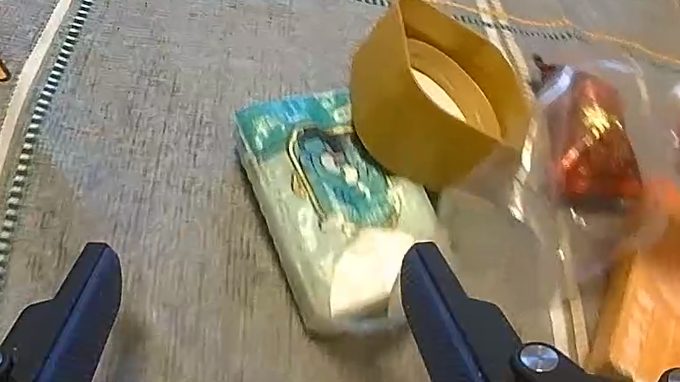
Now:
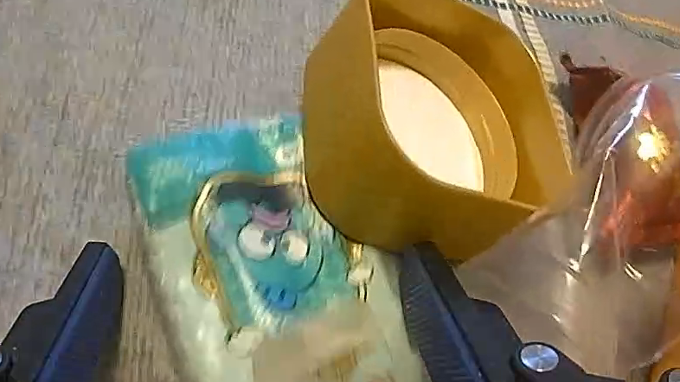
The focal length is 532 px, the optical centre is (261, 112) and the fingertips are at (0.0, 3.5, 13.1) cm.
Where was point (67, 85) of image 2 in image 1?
[173, 70]
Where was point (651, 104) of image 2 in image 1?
[594, 87]
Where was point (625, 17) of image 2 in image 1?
[588, 35]
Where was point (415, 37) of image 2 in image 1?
[424, 47]
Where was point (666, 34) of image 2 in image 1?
[623, 48]
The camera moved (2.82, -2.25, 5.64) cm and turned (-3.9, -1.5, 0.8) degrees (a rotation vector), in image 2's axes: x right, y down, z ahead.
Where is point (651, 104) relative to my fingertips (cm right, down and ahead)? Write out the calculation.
Match in image 1: (594, 87)
Lens distortion: too large to triangulate
Estimated depth ≈ 13.6 cm
Right of the camera ≈ 12.4 cm
Down from the camera ≈ -0.3 cm
From the fingertips = (right, down, depth) − fingertips = (12.4, -0.3, 13.6) − (0.0, 3.5, 13.1) = (12.4, -3.8, 0.5) cm
Is that point where the fingertips would close? no
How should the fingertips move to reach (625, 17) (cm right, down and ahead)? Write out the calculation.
Match in image 1: (588, 35)
Lens distortion: large, but it has little effect on this depth
With the camera's turn undone = (588, 35) rotated by (3.9, 1.5, -0.8) degrees = (610, -9)
Disparity in y = -9 − 17 = -26 px
Pixels from centre = -9 − 112 = -121 px
Depth = (focal length × move down − pixels from centre × move ahead) ÷ disparity = (532 × (-2.25) − (-121) × 5.64) ÷ (-26) = (-1197 − (-682.44)) ÷ (-26) = -514.56 ÷ (-26) = 19.8 cm
Right of the camera ≈ 16.5 cm
Down from the camera ≈ -4.4 cm
From the fingertips = (right, down, depth) − fingertips = (16.5, -4.4, 19.8) − (0.0, 3.5, 13.1) = (16.5, -7.9, 6.7) cm
Is that point where the fingertips would close? no
